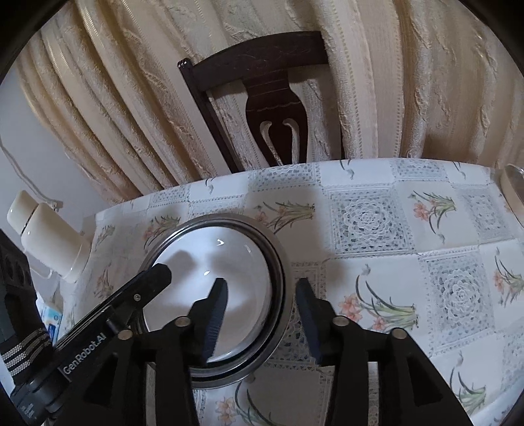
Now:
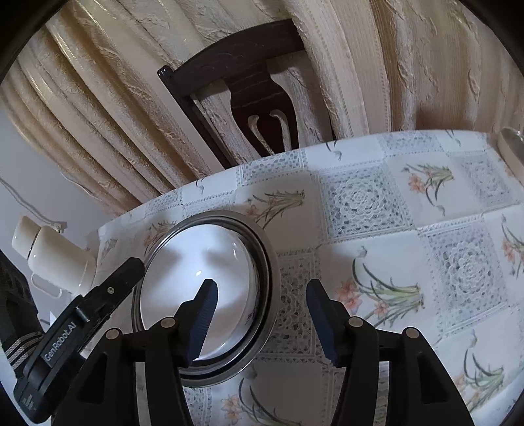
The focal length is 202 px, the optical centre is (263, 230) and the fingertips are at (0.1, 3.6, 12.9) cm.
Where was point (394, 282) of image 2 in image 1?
[393, 301]
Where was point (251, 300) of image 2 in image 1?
[265, 306]
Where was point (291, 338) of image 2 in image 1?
[293, 346]
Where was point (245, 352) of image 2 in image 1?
[254, 357]
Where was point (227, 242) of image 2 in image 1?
[240, 246]
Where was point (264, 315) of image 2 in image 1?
[276, 323]
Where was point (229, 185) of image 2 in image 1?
[239, 189]
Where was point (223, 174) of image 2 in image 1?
[235, 177]
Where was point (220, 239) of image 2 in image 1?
[233, 243]
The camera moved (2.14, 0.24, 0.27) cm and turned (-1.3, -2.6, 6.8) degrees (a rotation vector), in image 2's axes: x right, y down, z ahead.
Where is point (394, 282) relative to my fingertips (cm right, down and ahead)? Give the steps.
Same point in image 1: (393, 301)
Lens distortion: too large to triangulate
Estimated depth ≈ 15.0 cm
Right of the camera ≈ 11.9 cm
Down from the camera ≈ 4.7 cm
From the fingertips = (right, down, depth) − fingertips = (11.9, 4.7, 15.0) − (0.1, 3.6, 12.9) = (11.8, 1.1, 2.1) cm
Would the fingertips close on that exact spot? no
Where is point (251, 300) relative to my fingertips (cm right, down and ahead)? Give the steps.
Same point in image 1: (265, 306)
Lens distortion: small
Without the rotation = (265, 306) rotated by (1.3, 2.6, -6.8) degrees = (283, 300)
Disparity in x = 283 − 251 = 32 px
Pixels from centre = 283 − 263 = 20 px
Depth = (focal length × move right − pixels from centre × move ahead) ÷ disparity = (202 × 2.14 − 20 × 0.27) ÷ 32 = (432.28 − 5.4) ÷ 32 = 426.88 ÷ 32 = 13.3 cm
Right of the camera ≈ -0.8 cm
Down from the camera ≈ 4.8 cm
From the fingertips = (right, down, depth) − fingertips = (-0.8, 4.8, 13.3) − (0.1, 3.6, 12.9) = (-0.9, 1.2, 0.4) cm
Would the fingertips close on that exact spot? maybe
